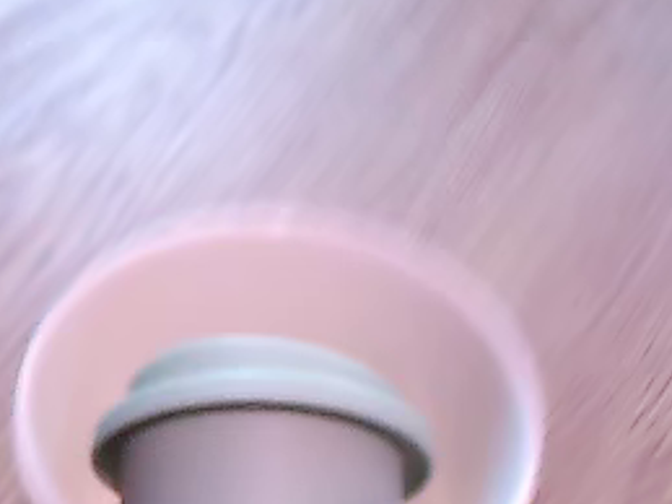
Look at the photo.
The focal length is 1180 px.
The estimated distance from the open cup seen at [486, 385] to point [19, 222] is 6.5 in.
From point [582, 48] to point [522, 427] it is 9.4 in.
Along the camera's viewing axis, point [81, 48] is 14.7 in out.
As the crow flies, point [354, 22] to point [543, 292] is 5.0 in.
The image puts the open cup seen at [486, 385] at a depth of 7.9 in.
